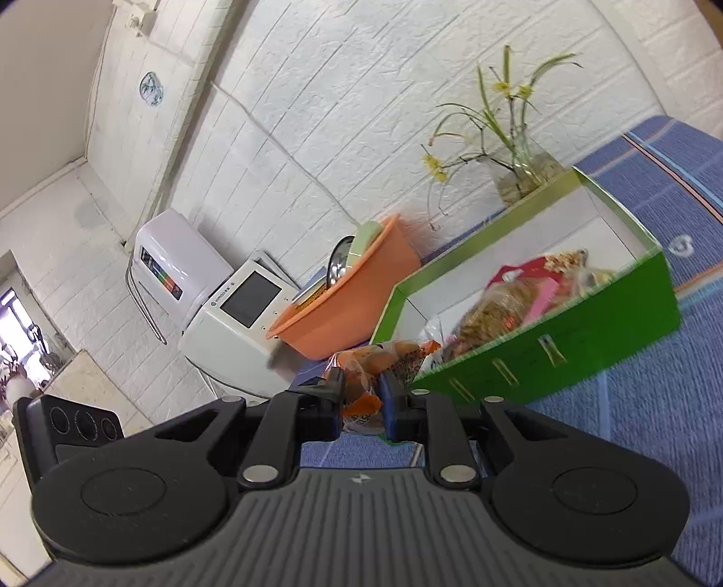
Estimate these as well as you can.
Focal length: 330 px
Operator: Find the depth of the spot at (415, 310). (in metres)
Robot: 0.451 metres.
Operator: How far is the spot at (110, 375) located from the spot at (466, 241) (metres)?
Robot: 1.173 metres.
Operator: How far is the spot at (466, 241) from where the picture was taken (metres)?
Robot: 0.382 metres.
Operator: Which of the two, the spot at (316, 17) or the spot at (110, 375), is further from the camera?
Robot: The spot at (110, 375).
